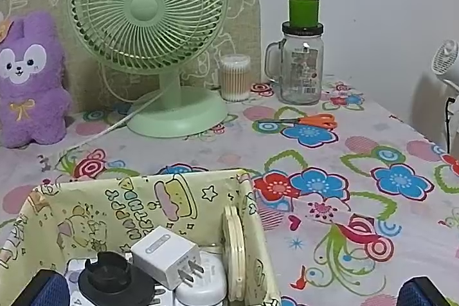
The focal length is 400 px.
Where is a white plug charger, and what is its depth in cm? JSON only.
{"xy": [162, 255], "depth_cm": 31.6}
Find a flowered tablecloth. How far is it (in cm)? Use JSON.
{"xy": [355, 265], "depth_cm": 36.9}
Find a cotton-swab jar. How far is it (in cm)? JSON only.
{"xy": [234, 78], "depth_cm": 70.7}
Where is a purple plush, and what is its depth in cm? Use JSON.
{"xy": [31, 81], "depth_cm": 56.5}
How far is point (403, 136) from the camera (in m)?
0.588
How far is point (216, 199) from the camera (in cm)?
34.8
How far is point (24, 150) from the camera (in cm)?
59.4
